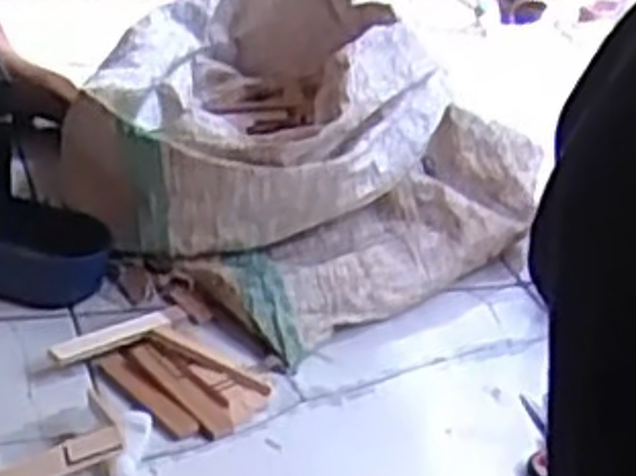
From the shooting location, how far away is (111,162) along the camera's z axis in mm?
953

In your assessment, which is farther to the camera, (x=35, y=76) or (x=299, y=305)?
(x=35, y=76)

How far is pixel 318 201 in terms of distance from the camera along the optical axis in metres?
0.953

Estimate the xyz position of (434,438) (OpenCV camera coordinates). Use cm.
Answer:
(8.3, 14.3, 85.8)

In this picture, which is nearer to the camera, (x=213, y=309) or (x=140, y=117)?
(x=213, y=309)

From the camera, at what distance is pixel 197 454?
800 mm

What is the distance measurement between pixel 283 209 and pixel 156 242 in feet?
0.341

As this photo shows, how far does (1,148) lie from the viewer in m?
0.984

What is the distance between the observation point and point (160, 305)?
37.00 inches

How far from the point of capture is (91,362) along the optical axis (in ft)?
2.817

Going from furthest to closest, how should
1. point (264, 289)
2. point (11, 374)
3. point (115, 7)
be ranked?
point (115, 7) > point (264, 289) > point (11, 374)

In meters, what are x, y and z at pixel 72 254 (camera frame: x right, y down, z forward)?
(-0.190, 0.012, 0.927)

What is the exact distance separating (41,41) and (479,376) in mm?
915

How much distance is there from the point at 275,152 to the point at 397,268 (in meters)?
0.157

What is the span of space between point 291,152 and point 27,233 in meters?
0.219

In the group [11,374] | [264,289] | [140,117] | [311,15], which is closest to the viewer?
[11,374]

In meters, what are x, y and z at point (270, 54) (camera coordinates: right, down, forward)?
(-0.049, -0.188, 1.246)

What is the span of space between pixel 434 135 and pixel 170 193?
28.1cm

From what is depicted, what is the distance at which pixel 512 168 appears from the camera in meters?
1.119

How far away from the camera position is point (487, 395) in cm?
90.3

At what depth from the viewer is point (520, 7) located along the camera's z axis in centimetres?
189.6

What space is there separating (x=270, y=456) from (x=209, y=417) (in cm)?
5.3

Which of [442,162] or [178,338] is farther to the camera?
[442,162]
